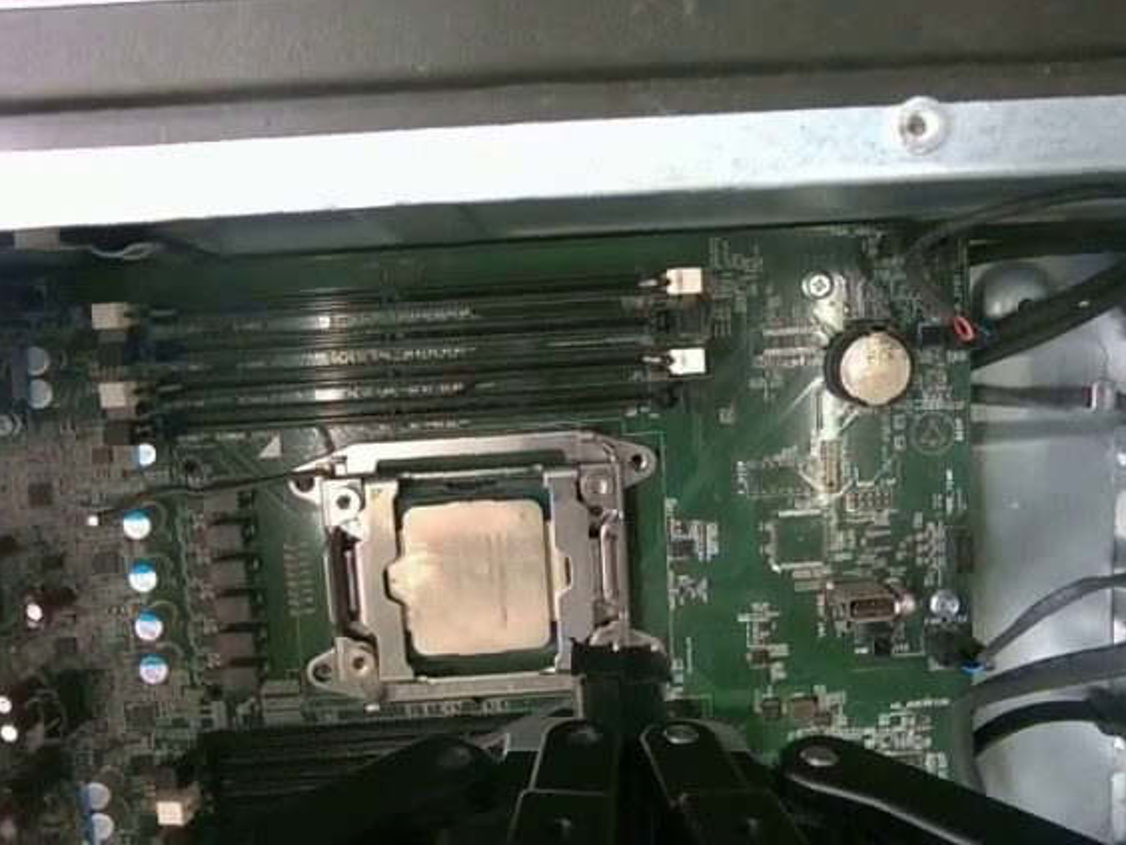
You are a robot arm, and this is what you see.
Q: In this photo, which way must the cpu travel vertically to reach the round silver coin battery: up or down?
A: Up
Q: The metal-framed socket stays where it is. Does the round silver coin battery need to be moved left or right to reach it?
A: Left
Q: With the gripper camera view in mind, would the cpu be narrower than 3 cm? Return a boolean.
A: False
